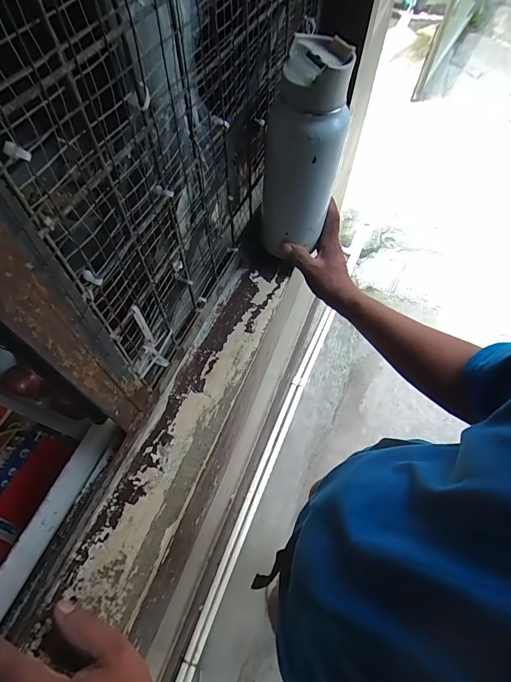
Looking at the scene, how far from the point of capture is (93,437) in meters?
0.40

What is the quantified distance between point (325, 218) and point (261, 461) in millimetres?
945

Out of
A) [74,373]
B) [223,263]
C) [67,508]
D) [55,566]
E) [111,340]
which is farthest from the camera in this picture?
[223,263]

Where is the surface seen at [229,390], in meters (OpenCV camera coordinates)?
(-0.031, 0.058, 0.431)

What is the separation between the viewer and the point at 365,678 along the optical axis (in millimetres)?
281

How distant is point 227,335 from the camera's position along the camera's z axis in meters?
0.47

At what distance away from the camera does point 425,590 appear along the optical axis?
0.811 ft

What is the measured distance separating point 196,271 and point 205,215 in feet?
0.23

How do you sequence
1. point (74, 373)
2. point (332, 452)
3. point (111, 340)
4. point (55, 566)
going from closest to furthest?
point (74, 373) → point (111, 340) → point (55, 566) → point (332, 452)

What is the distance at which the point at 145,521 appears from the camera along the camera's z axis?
361 millimetres

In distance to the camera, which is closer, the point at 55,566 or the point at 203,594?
the point at 55,566

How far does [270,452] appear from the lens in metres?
1.26

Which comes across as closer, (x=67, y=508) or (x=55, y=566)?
(x=55, y=566)

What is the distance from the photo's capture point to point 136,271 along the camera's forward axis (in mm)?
308

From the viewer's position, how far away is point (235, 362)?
451 millimetres

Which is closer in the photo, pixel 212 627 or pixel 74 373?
pixel 74 373

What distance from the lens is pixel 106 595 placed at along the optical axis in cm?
32.9

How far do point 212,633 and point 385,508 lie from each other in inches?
41.81

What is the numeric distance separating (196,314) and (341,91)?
278 mm

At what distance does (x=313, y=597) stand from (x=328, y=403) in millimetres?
1144

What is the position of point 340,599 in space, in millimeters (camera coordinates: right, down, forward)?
(76, 231, 325)

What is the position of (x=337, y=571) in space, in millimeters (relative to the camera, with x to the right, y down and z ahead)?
(78, 219, 346)

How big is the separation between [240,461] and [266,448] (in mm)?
320
